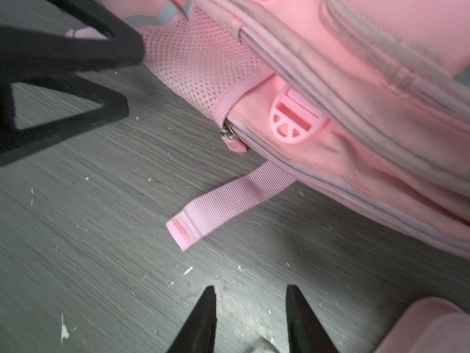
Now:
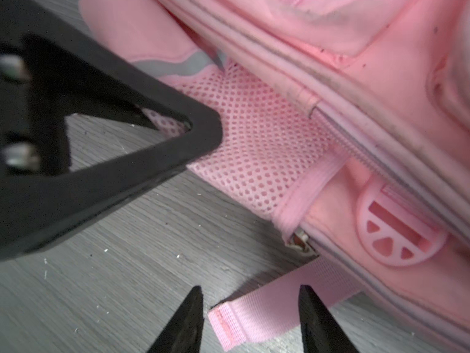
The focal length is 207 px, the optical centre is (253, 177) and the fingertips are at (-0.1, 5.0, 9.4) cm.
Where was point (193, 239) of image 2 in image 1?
[163, 165]
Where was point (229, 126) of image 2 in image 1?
[188, 54]
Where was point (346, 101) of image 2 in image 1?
[258, 23]
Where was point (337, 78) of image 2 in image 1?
[254, 7]
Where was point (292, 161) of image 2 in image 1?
[226, 76]
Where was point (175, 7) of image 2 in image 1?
out of view
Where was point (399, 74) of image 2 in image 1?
[298, 2]
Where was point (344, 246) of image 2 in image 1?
[254, 129]
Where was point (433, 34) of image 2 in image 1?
out of view
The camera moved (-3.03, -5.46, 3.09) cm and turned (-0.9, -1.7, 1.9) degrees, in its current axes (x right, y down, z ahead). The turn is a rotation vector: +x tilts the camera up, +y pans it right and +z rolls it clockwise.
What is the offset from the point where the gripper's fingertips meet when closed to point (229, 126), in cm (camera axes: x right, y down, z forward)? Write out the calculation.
Same point in image 1: (188, 54)
Lens distortion: small, but non-square pixels can throw off triangulation
Depth ≈ 9.3 cm
Right of the camera ≈ -1.1 cm
Down from the camera ≈ -2.1 cm
Offset = (right, down, depth) − fingertips = (-1.1, -2.1, 9.3) − (-0.1, 5.0, 9.4) = (-1.0, -7.1, -0.1) cm
Between the fingers? no
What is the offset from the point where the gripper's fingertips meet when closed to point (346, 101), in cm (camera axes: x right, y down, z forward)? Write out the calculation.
Same point in image 1: (258, 23)
Lens distortion: small, but non-square pixels can throw off triangulation
Depth ≈ 7.8 cm
Right of the camera ≈ 3.6 cm
Down from the camera ≈ -2.7 cm
Offset = (right, down, depth) − fingertips = (3.6, -2.7, 7.8) − (-0.1, 5.0, 9.4) = (3.7, -7.7, -1.6) cm
Between the fingers? no
